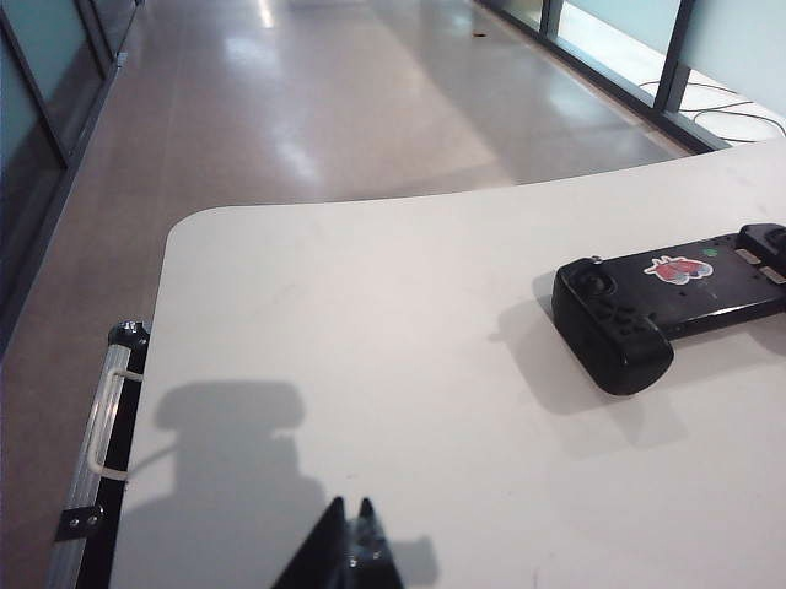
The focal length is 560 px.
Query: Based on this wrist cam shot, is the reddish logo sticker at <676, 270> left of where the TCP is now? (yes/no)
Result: No
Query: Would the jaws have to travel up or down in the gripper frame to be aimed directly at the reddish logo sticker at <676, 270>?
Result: You'd move down.
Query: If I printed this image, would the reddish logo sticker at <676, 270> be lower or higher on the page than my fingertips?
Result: In the image, the reddish logo sticker at <676, 270> appears higher than the fingertips.
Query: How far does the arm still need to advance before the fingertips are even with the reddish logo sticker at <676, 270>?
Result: Around 32.4 cm to go.
